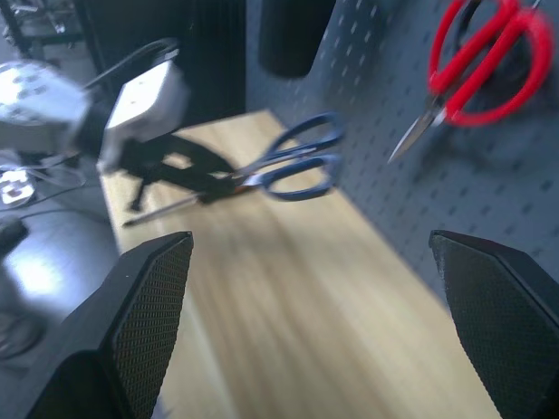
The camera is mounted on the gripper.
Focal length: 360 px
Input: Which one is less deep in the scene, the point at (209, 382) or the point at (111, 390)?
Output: the point at (111, 390)
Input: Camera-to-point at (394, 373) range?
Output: 13.4 in
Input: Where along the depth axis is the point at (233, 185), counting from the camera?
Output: 14.6 in
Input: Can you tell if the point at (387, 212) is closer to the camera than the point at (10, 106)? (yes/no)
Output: no
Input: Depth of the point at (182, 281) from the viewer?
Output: 3.8 in
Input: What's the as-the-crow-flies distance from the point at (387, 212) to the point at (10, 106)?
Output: 15.7 in
